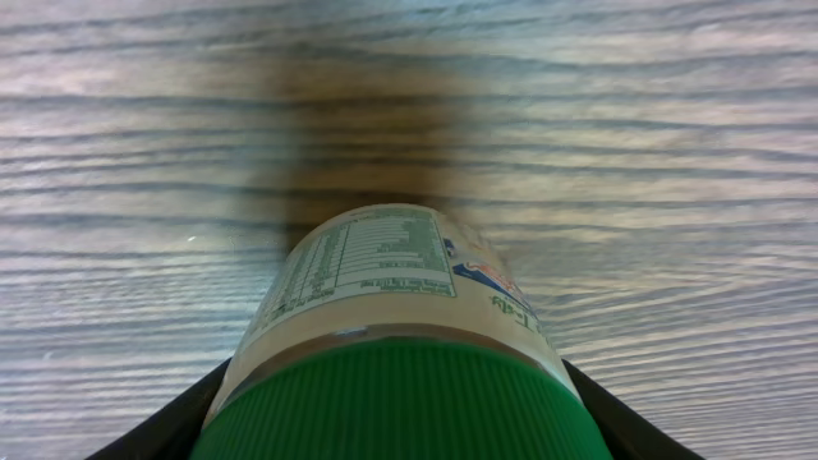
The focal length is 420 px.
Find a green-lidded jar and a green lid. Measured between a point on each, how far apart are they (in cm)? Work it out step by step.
Green-lidded jar: pixel (396, 364), depth: about 5.9 cm
Green lid: pixel (390, 398), depth: about 5.5 cm
Gap across the image: about 0.3 cm
Depth gap = 5.9 - 5.5 = 0.4 cm
Straight-line distance = sqrt(gap across the image^2 + depth gap^2) = sqrt(0.3^2 + 0.4^2) = 0.5 cm
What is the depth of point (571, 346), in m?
0.13
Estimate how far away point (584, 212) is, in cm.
11.7
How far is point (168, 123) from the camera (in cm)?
10.2
